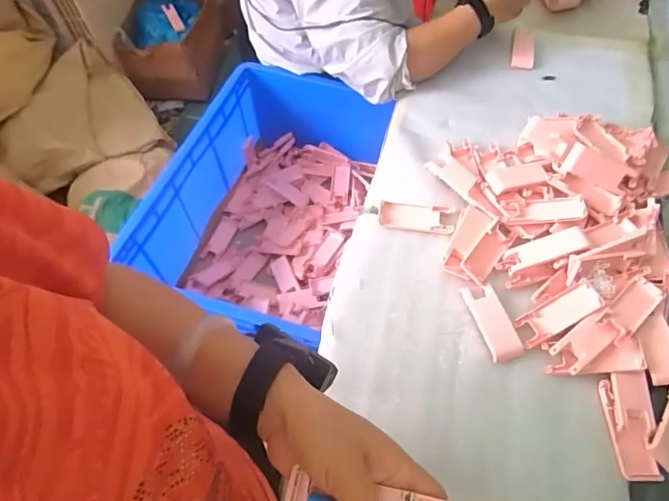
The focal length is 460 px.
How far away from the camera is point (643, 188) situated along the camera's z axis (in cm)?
64.5

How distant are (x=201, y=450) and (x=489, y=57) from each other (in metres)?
0.824

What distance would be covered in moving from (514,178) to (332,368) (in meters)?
0.424

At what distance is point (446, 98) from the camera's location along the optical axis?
0.776 m

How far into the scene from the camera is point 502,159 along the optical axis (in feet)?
2.209

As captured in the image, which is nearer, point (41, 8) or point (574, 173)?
point (574, 173)

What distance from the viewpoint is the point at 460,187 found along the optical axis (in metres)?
0.655

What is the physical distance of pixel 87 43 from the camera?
1489 millimetres

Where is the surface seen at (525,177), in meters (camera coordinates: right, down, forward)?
(0.268, -0.102, 0.641)

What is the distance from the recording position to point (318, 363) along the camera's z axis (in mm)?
360

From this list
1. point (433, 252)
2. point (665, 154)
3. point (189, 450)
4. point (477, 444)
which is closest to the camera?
point (189, 450)

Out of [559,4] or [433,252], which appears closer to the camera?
[433,252]

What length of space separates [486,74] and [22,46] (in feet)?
4.262

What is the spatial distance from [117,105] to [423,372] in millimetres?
1416

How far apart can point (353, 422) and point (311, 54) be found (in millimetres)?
764

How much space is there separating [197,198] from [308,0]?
1.345 ft

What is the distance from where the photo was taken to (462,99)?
0.775m

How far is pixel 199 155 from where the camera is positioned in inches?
34.04

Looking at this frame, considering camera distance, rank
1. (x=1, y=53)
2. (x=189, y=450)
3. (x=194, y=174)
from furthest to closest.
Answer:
(x=1, y=53), (x=194, y=174), (x=189, y=450)

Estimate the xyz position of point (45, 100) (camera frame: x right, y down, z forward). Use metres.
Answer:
(-0.867, -0.450, 1.435)

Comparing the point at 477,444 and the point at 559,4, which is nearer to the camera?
the point at 477,444

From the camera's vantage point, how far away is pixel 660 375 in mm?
505

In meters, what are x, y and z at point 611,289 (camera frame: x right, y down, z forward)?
(0.339, 0.048, 0.549)
